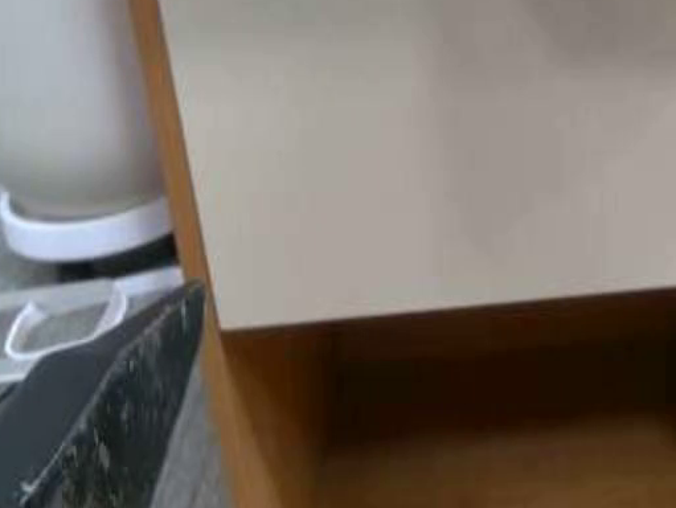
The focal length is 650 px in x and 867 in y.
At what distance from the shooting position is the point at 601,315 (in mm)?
630

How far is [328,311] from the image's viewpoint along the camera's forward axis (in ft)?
1.040

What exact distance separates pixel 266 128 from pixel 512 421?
37.4 centimetres

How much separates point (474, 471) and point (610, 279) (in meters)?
0.270

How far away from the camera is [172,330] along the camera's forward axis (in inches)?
4.63

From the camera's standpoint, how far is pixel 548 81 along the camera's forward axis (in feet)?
0.875

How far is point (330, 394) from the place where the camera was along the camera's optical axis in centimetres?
61.2

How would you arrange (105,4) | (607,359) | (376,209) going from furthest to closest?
(105,4) → (607,359) → (376,209)

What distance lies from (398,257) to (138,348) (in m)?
0.207

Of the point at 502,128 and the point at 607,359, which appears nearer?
the point at 502,128

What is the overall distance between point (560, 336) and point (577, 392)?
2.69 inches

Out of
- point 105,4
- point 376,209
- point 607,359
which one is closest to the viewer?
point 376,209

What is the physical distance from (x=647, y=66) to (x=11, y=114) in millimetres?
885

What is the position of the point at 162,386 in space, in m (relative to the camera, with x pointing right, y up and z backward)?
(-0.029, -0.017, -0.112)

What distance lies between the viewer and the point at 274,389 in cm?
42.5

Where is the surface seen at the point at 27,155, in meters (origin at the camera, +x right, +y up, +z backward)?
(-0.429, 0.102, -0.956)

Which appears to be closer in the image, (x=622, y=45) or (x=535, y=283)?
(x=622, y=45)

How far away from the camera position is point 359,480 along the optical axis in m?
0.547

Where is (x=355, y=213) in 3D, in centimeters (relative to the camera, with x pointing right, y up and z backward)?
(0.8, 1.4, -29.7)

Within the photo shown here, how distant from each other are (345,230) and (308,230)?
17mm

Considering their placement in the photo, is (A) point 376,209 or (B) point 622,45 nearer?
(B) point 622,45

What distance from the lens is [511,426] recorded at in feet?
1.863

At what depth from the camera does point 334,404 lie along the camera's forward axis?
0.629 m
